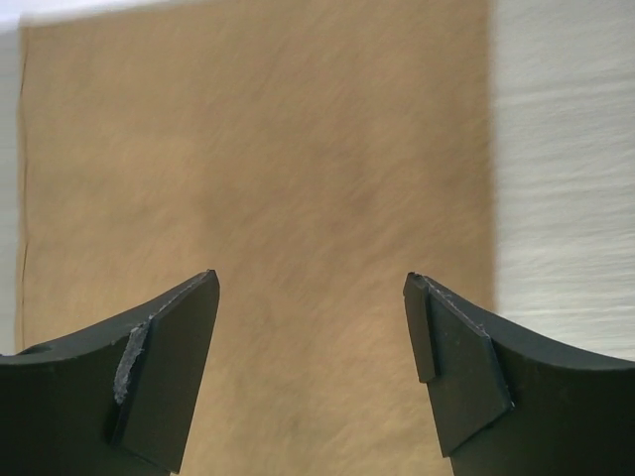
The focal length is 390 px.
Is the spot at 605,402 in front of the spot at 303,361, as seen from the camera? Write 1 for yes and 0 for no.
1
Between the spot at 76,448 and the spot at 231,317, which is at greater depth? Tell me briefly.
Looks like the spot at 231,317.
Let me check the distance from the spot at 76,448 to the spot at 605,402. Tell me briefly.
~0.085m
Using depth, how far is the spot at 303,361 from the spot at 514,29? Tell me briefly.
Somewhere around 0.333m.
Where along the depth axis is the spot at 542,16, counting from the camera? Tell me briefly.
Close to 0.314m.
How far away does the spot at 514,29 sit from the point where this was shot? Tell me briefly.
Depth: 0.317m.
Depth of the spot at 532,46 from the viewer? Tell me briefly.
Looks like 0.315m.
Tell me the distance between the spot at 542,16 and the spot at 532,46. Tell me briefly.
About 0.025m.
